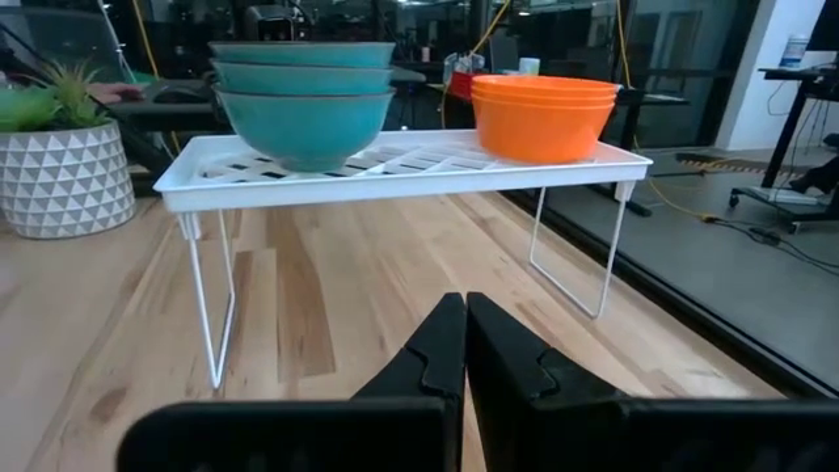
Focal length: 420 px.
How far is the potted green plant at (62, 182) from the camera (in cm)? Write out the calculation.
True size: about 18.3 cm
Edge pixels: (41, 84), (74, 235)
Apparent size = sqrt((74 - 41)^2 + (235 - 84)^2) = 155 px
Depth = focal length * true size / apparent size = 420 * 18.3 / 155 = 49.6 cm
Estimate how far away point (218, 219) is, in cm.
58.5
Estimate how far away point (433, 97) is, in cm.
287.3
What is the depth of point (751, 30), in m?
4.350
